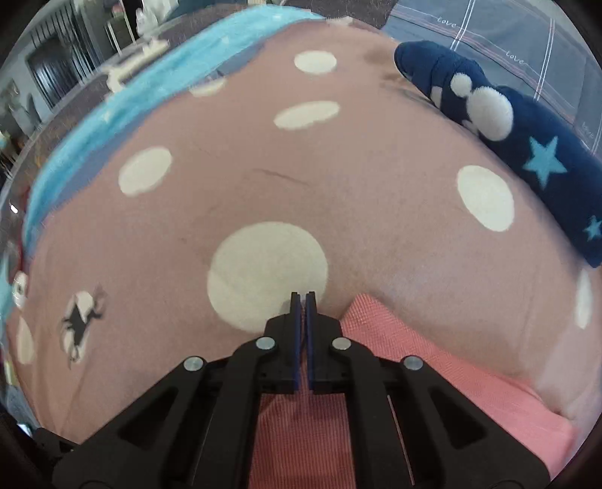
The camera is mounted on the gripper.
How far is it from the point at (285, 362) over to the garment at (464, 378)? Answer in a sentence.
The garment at (464, 378) lies at a distance from the point at (285, 362) of about 10.7 centimeters.
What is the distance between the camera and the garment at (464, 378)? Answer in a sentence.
The distance between the lens and the garment at (464, 378) is 8.9 centimeters.
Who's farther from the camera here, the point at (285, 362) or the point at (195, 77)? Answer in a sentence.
Of the point at (285, 362) and the point at (195, 77), the one farther from the camera is the point at (195, 77).
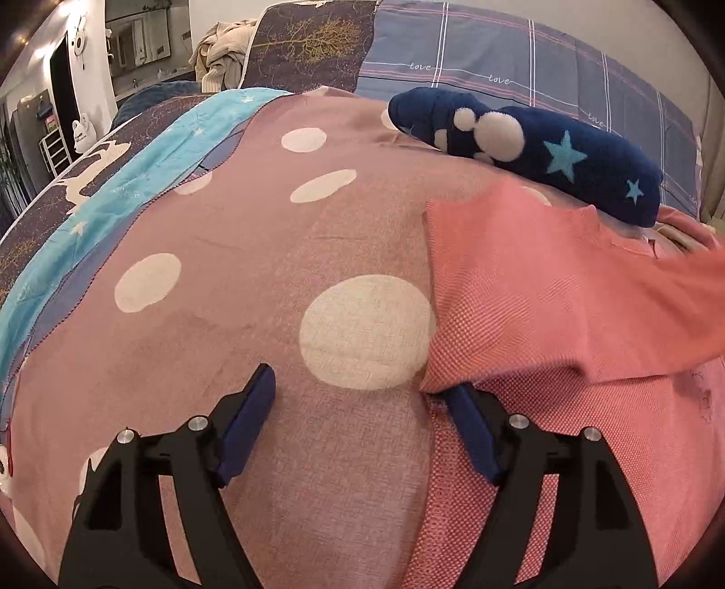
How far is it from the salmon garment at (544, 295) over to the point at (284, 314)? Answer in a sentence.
The point at (284, 314) lies at a distance from the salmon garment at (544, 295) of about 14.3 centimeters.
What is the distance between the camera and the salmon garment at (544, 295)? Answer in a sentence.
The distance between the lens and the salmon garment at (544, 295) is 12.9 centimeters.
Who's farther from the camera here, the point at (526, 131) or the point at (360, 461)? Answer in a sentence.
Of the point at (526, 131) and the point at (360, 461), the one farther from the camera is the point at (526, 131).
